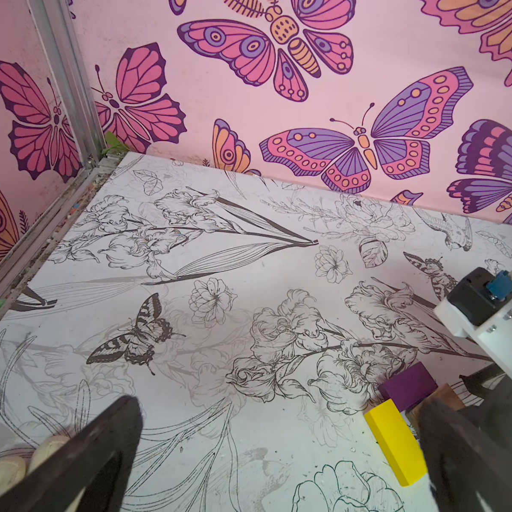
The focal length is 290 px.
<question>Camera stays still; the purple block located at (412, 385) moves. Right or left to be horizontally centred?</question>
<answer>Left</answer>
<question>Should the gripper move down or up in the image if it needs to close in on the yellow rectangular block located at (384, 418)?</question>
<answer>Down</answer>
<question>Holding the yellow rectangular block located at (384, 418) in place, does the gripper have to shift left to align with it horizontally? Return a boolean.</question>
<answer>False</answer>
